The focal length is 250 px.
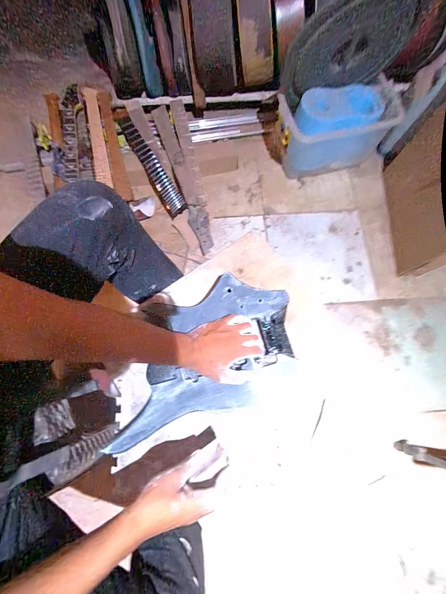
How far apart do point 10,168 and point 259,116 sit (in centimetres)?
109.2

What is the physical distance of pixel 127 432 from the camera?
44.2 cm

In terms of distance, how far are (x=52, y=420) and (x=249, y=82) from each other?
4.458 feet

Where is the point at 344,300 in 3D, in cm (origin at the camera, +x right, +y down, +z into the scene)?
(46.3, 1.4, 96.8)

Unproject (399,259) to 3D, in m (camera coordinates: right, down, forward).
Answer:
(0.680, -0.145, 0.980)

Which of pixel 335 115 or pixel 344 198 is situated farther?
pixel 344 198

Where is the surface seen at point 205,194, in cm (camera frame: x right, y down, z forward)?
(-7.1, -42.5, 105.2)

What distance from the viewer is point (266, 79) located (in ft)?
3.48

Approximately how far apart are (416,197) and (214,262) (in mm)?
904

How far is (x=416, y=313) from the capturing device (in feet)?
3.16

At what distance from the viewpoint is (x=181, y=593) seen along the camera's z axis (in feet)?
1.13

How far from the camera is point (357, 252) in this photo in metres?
1.01

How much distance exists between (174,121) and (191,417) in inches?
46.19

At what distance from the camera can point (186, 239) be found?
1.00 metres

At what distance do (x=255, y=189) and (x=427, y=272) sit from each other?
735mm

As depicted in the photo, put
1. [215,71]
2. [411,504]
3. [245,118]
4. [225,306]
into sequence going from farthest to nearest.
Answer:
[245,118], [215,71], [411,504], [225,306]

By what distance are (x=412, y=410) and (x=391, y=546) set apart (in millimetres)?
409

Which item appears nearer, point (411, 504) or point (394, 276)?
point (411, 504)

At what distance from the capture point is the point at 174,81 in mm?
1015

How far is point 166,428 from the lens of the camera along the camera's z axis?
48.4 centimetres

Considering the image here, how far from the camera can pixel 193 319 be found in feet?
1.64

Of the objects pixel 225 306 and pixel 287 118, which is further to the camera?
pixel 287 118

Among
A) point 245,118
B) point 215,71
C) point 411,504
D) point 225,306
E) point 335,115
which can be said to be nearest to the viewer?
point 225,306
